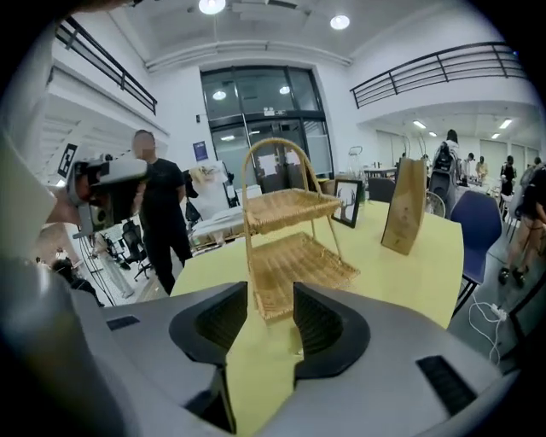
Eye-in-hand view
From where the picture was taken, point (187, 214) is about 100.4 inches away.
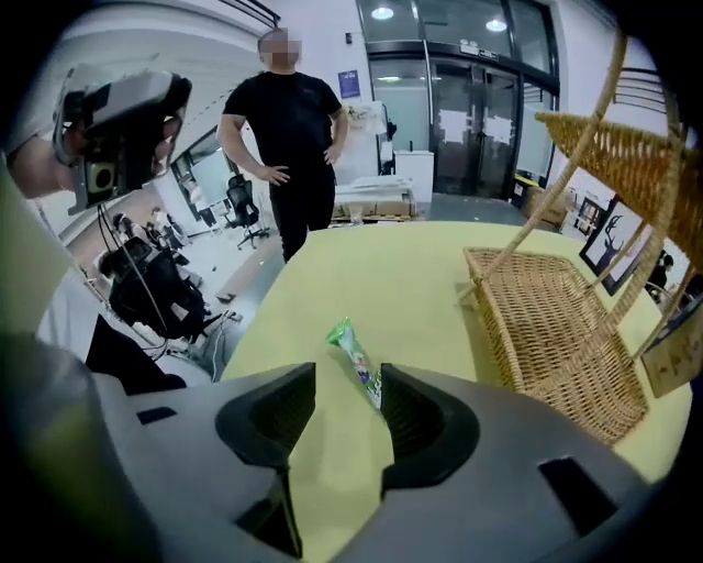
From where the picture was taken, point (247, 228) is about 111.8 inches away.
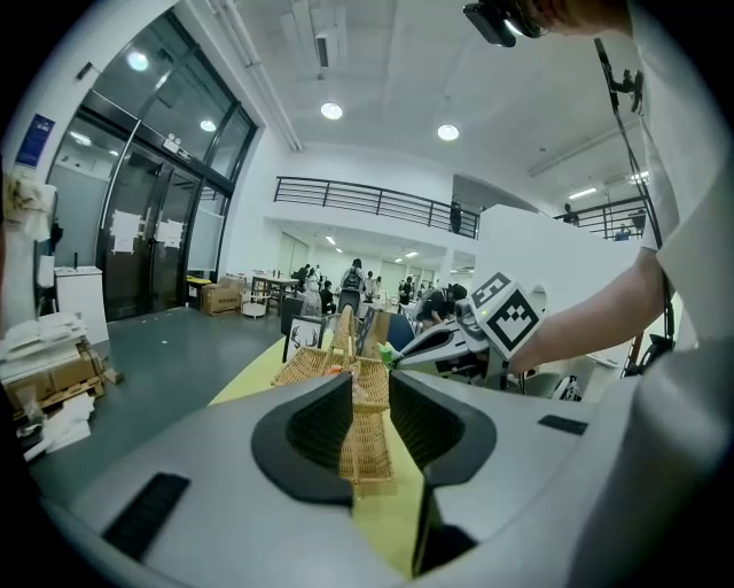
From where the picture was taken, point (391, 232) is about 172.2 inches away.
